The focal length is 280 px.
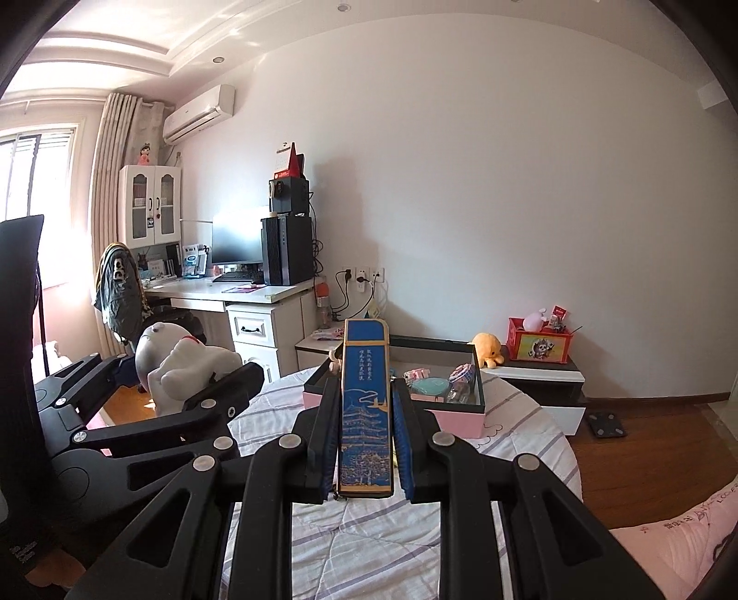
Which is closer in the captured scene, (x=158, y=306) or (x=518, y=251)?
(x=518, y=251)

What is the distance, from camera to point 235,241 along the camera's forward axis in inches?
67.09

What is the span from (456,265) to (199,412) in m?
1.52

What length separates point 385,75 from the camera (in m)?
1.28

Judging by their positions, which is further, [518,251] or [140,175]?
[140,175]

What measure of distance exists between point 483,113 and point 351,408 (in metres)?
1.74

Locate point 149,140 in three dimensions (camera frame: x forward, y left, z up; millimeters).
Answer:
(1694, 2003, 1643)

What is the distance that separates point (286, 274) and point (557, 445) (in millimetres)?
1381

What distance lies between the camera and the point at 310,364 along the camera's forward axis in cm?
146.2

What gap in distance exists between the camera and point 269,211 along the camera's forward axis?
142.0 cm

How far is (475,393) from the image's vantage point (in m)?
0.43

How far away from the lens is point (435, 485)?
62 mm

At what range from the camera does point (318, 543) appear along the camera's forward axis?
0.714ft

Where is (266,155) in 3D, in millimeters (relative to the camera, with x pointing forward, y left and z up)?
(1660, 670, 1108)

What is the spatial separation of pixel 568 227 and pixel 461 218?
0.63 metres

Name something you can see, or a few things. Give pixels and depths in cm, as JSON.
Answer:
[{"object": "long blue box", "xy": [366, 411], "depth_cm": 9.7}, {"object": "round table", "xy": [531, 443], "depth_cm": 33.7}]

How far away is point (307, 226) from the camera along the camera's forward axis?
1.55 m

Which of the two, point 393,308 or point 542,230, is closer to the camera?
point 542,230
